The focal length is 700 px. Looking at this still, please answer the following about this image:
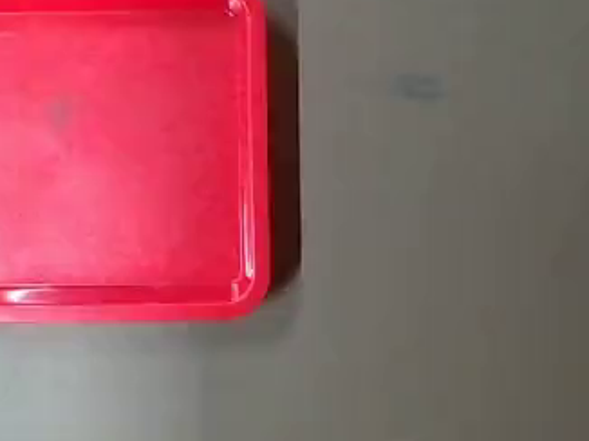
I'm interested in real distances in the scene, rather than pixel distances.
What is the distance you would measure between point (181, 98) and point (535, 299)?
0.330m

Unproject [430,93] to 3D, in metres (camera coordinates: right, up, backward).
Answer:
(0.109, 0.102, -0.553)

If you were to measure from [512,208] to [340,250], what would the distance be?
0.143m

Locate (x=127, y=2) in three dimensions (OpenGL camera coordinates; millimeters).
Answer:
(-127, 167, -543)

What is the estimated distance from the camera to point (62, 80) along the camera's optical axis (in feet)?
1.842

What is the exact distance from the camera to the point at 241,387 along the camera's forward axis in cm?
58.1

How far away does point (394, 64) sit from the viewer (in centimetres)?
55.2

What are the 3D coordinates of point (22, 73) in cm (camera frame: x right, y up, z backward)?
(-21.3, 11.6, -56.2)

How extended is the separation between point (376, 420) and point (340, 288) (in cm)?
11.6

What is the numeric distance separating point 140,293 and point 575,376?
1.197 feet

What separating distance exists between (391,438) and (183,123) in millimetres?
310

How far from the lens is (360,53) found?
1.812 feet

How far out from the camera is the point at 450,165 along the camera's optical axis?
21.97 inches

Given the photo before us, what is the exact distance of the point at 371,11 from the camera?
1.801 feet

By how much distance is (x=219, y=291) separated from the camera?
563 millimetres

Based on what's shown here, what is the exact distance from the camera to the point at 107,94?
22.11 inches

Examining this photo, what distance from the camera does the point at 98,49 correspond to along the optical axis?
558 millimetres

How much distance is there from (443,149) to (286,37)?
0.153m
